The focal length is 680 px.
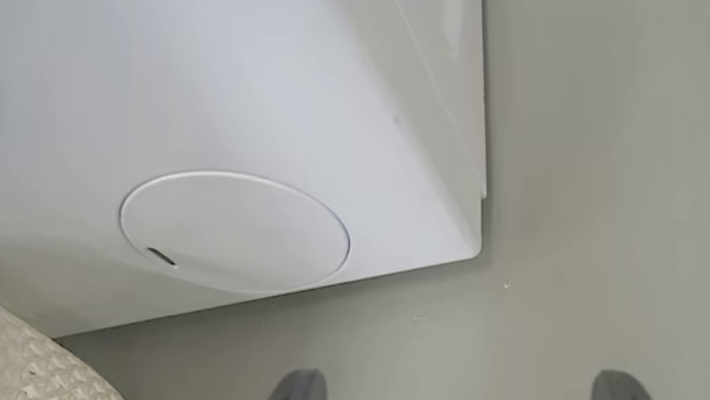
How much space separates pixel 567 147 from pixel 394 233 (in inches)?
4.52

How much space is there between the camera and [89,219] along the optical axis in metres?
0.33

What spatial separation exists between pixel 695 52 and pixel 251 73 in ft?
0.83

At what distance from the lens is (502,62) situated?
42.0 centimetres

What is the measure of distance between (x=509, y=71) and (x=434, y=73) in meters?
0.13

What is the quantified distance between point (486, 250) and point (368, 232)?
71 millimetres

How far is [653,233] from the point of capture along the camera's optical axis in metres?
0.32

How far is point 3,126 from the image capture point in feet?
0.90

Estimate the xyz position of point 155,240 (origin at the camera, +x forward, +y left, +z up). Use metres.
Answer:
(0.342, 0.097, -0.020)

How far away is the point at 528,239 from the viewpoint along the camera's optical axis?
348 millimetres

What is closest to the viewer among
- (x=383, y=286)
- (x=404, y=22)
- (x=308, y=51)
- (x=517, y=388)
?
(x=308, y=51)

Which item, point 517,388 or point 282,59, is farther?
point 517,388

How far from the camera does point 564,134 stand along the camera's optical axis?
1.218ft

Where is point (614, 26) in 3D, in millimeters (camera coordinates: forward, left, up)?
(394, -154, 103)

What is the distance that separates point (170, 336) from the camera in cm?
43.0

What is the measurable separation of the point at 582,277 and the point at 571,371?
49 millimetres

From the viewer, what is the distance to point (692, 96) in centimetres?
34.7

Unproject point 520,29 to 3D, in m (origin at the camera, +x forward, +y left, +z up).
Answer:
(0.428, -0.105, 0.108)

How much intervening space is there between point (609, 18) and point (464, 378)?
0.23m

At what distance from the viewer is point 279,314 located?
0.40 meters

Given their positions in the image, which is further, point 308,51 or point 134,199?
point 134,199

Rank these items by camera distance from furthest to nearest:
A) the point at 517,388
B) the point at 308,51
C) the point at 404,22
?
1. the point at 517,388
2. the point at 404,22
3. the point at 308,51
